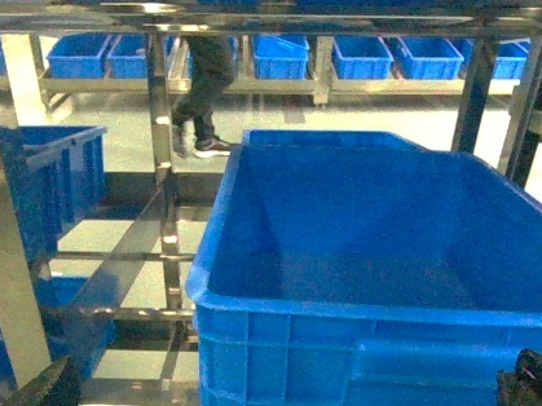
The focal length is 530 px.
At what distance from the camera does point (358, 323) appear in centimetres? 31.9
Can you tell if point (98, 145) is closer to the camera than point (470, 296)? no
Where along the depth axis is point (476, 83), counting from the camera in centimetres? 108.8
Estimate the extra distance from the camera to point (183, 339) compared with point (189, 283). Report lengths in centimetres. 96.9
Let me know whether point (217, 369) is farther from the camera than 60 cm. no
